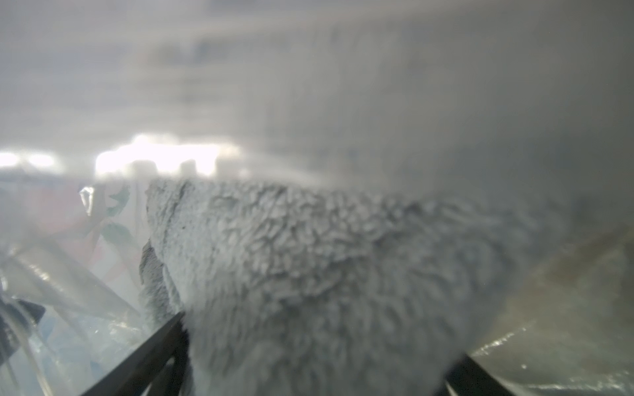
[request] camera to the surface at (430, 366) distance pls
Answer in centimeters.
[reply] I'd say 7.4cm.
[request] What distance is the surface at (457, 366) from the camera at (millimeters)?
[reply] 72mm, roughly.
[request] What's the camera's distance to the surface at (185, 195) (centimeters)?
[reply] About 9.6cm from the camera.
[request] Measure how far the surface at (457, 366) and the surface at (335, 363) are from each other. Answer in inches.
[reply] I'd say 1.5in.
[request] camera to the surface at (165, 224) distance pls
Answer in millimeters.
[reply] 100mm, roughly.
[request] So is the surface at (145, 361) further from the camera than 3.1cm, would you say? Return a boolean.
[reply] True
